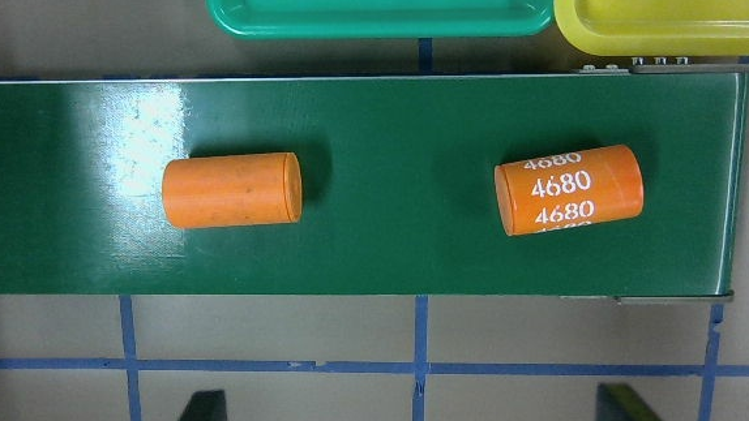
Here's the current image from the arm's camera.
Give me the width of the orange cylinder at <585, 188>, please. [centimeters] Leave out the unit.
4.6
